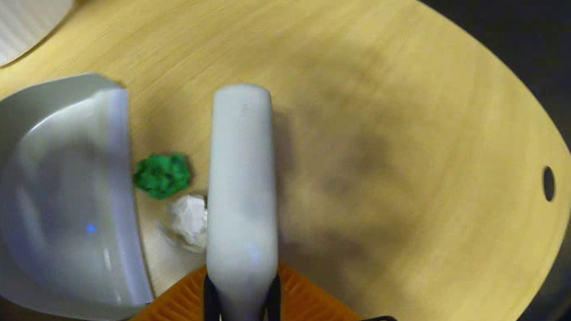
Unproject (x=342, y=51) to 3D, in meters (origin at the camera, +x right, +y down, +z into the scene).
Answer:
(0.055, -0.109, 0.215)

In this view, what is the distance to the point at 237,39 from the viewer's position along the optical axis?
0.202 meters

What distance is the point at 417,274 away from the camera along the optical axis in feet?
0.546

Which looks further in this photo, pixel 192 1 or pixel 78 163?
pixel 192 1

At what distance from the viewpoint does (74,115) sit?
15.9 centimetres

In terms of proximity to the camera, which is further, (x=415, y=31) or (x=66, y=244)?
(x=415, y=31)

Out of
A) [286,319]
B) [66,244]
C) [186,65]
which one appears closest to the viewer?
[286,319]

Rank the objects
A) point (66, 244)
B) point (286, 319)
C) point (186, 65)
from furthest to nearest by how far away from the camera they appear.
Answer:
point (186, 65)
point (66, 244)
point (286, 319)

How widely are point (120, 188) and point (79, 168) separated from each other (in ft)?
0.142

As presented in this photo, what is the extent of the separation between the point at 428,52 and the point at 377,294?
266 mm

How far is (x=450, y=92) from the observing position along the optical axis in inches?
8.80

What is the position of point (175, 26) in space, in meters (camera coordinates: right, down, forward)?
(-0.097, -0.144, 0.200)

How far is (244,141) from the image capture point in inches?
4.62

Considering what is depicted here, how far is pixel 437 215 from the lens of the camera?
18.3 cm

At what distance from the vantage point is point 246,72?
19.2 cm

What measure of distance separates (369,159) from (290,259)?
9.7cm

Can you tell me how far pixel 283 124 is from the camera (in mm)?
184

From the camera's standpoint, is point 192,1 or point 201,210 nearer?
point 201,210

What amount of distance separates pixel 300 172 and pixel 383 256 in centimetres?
9.3

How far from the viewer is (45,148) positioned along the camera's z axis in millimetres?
146

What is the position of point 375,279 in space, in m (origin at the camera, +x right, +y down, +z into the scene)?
(0.068, 0.094, 0.161)

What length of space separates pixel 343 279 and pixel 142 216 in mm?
143

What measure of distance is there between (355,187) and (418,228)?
0.065m
